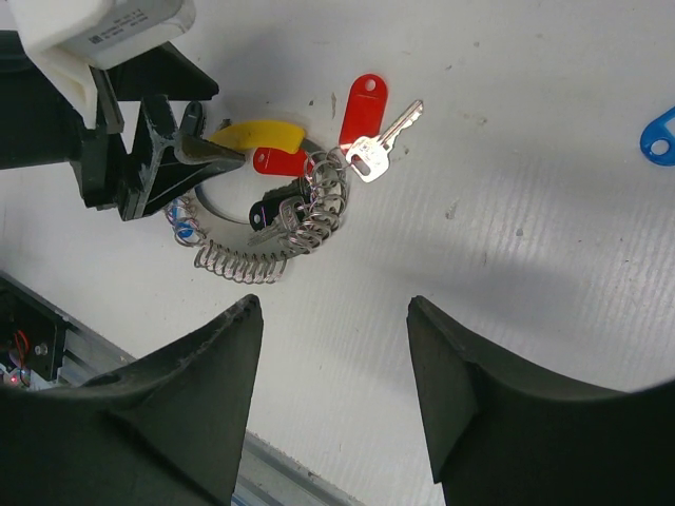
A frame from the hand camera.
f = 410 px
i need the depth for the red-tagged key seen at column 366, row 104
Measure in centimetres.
23.5
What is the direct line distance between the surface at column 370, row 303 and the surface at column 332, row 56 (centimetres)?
15.1
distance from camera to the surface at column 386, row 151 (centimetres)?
23.4
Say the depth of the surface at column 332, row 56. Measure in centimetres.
24.8
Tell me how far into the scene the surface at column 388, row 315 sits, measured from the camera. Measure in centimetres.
23.8
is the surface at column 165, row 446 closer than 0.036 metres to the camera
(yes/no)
No
